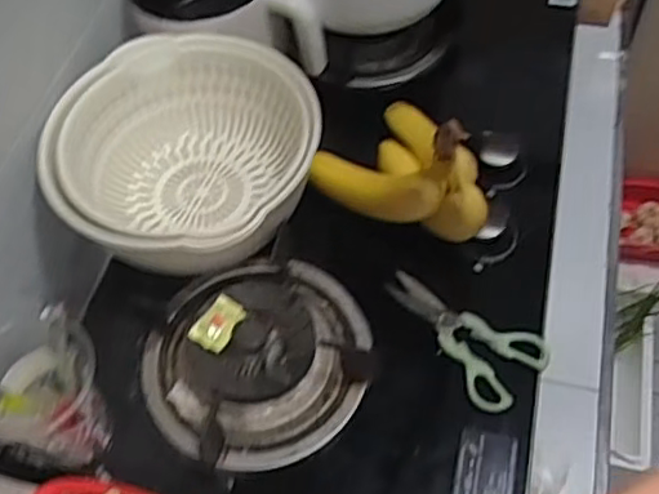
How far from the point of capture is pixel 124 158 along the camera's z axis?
2.505ft

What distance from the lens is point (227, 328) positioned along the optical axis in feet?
2.137

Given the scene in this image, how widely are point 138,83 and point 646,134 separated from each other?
2.808ft

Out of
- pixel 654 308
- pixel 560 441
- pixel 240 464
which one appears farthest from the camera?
pixel 654 308

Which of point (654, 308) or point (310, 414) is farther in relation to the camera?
point (654, 308)

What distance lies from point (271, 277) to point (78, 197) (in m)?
0.195

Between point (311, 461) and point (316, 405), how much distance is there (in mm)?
51

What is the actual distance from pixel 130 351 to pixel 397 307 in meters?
0.246

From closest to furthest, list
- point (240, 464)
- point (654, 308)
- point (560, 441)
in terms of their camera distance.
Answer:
1. point (240, 464)
2. point (560, 441)
3. point (654, 308)

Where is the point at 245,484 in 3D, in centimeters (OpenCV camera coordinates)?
(-6.8, 19.2, 61.8)

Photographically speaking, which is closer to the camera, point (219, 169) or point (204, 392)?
point (204, 392)

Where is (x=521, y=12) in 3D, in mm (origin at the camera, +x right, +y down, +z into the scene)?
(230, -281, 909)

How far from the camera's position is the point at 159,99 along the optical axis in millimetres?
771

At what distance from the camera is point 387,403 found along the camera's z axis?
2.122 feet

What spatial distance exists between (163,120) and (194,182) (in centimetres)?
7.3

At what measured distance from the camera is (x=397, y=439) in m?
0.630

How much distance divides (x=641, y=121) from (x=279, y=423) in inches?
33.97

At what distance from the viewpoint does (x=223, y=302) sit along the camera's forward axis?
26.19 inches

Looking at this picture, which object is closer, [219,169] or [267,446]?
[267,446]

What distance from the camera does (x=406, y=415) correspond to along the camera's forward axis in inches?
25.21

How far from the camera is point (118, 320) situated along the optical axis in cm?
68.8

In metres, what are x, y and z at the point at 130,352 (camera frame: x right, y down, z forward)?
(-0.181, 0.096, 0.688)

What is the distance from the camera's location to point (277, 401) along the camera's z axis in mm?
650
